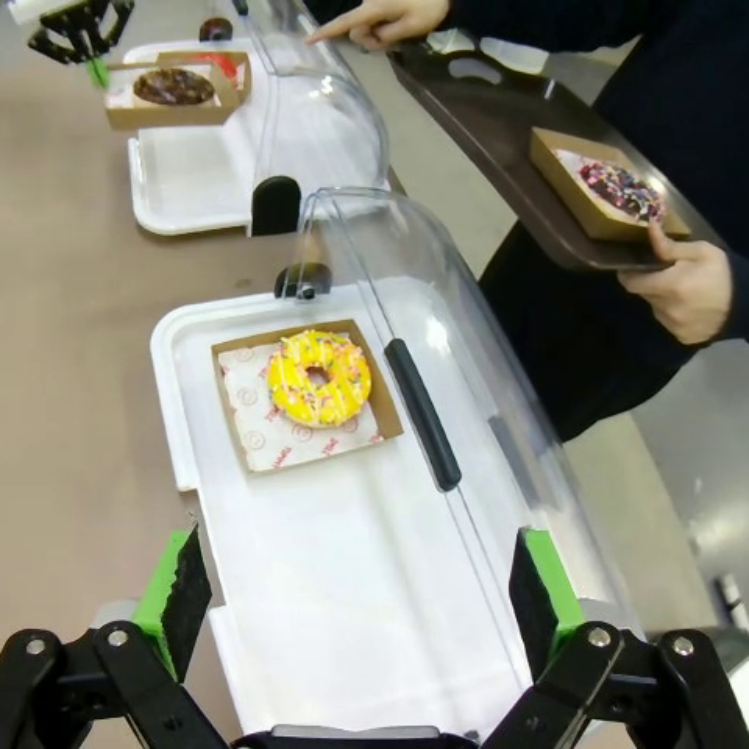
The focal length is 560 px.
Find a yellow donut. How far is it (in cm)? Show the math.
Location: (309, 404)
Endpoints: (269, 379), (370, 379)
Size in the image = 370 - 269 = 101 px
Physical size ~ 9.1 cm
Distance from the camera = focal length * physical size / size in the image = 560 * 9.1 / 101 = 50.5 cm
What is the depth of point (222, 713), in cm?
37.5
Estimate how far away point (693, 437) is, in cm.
178.9
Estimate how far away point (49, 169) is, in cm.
62.4
